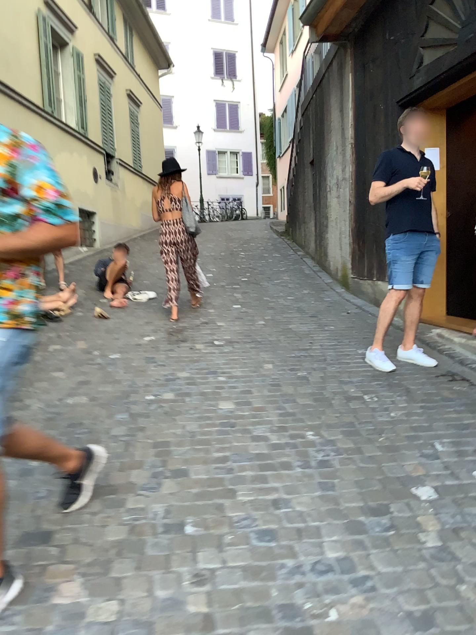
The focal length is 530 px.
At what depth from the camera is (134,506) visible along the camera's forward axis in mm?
2207

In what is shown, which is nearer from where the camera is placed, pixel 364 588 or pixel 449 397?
pixel 364 588

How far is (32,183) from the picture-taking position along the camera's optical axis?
1645 mm

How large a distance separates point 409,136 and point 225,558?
3244 mm

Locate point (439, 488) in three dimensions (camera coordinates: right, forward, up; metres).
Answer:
(0.89, 2.32, -0.78)

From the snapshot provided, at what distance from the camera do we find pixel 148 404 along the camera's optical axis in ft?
10.9

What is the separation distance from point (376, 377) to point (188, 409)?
4.59ft

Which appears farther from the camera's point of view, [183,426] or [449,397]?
[449,397]

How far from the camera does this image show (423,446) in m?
2.71

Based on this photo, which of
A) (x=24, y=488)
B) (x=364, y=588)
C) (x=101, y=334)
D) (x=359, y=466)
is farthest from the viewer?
(x=101, y=334)

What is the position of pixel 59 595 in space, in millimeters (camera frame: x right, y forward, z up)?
(-568, 1688, -911)

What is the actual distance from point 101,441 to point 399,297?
2397mm

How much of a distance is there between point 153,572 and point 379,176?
10.3 ft

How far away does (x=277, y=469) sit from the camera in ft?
8.23

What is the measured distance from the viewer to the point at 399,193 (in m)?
3.82

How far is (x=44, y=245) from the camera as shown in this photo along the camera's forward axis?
1.73 meters

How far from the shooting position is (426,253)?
13.0 ft

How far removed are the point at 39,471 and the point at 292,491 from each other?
111 cm

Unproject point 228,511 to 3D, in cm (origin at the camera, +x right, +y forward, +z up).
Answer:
(-4, 218, -83)

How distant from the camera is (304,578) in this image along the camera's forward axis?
1792mm

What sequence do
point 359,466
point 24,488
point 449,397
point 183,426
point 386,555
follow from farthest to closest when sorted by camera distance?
point 449,397, point 183,426, point 359,466, point 24,488, point 386,555

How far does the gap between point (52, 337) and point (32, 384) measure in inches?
36.7
